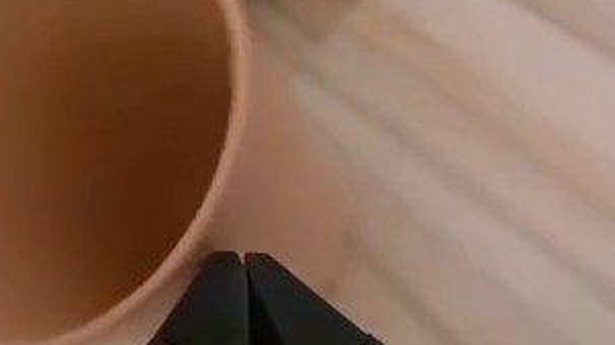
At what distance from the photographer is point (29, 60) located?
14.9 cm

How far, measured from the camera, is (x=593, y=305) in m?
0.20

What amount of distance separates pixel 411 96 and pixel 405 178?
0.03 meters

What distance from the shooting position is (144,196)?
192 mm

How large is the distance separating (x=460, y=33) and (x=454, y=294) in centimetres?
8.5

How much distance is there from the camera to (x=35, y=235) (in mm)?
157

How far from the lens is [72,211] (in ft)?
0.56

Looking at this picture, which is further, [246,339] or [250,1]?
[250,1]

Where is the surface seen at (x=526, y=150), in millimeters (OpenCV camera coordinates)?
(64, -7, 214)

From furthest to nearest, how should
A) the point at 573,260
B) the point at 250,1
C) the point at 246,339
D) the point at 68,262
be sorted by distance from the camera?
the point at 250,1 → the point at 573,260 → the point at 68,262 → the point at 246,339

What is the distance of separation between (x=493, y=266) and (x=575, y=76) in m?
0.06

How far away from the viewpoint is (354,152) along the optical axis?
22.9 cm

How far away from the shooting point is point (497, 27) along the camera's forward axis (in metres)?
0.23

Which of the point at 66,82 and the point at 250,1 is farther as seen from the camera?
the point at 250,1

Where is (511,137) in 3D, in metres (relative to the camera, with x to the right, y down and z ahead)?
(0.061, -0.011, 0.216)

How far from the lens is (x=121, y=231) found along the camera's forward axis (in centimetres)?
18.7

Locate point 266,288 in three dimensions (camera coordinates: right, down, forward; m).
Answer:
(-0.006, 0.016, 0.090)

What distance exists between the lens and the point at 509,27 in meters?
0.23

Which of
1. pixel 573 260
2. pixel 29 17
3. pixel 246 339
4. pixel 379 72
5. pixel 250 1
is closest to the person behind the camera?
pixel 246 339

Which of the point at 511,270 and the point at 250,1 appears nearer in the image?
the point at 511,270

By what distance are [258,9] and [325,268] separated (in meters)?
0.10

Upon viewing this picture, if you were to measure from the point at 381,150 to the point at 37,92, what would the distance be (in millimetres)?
115

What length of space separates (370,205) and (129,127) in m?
0.09
